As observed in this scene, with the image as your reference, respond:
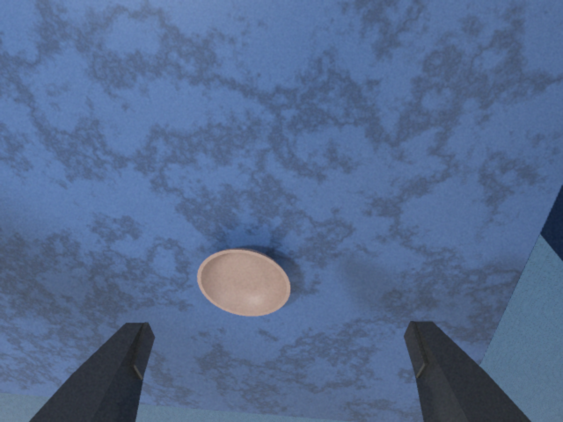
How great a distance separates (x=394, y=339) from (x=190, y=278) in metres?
0.201

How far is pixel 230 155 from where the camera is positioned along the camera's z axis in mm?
235

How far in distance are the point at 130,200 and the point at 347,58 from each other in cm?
18.7

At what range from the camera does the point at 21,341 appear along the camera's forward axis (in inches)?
15.87

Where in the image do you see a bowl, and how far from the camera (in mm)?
(244,282), 300 mm

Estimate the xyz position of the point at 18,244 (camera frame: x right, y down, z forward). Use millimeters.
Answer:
(-237, 31, 309)

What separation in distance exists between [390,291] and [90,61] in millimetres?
276

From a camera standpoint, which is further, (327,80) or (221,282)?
(221,282)

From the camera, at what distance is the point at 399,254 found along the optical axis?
26.9 centimetres

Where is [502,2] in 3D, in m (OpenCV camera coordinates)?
(0.110, -0.104, 0.171)

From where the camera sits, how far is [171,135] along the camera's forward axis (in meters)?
0.232

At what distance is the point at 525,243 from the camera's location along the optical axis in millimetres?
251

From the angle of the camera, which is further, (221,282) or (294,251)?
(221,282)

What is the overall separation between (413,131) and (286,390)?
1.086 feet

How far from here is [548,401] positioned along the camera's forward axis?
143.4 centimetres

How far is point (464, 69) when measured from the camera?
19.0cm

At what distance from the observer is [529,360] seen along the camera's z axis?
4.264 feet

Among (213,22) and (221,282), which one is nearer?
(213,22)
